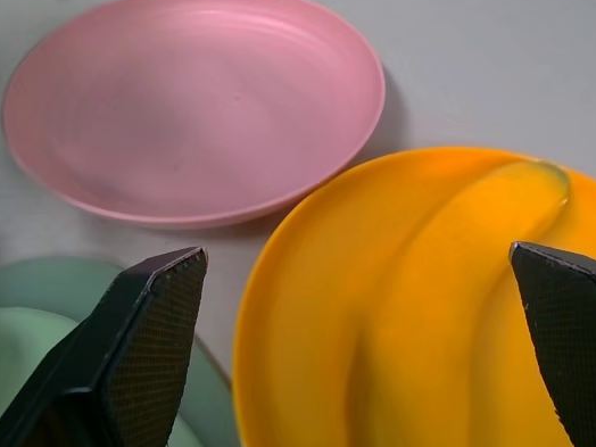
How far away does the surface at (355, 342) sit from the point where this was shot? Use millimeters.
173 mm
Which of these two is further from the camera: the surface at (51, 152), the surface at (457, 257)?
the surface at (51, 152)
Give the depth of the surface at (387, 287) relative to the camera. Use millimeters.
189 mm
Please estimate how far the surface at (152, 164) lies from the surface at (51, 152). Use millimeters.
50 mm
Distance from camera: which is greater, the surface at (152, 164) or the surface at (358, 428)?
the surface at (152, 164)
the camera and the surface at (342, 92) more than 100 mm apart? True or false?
true
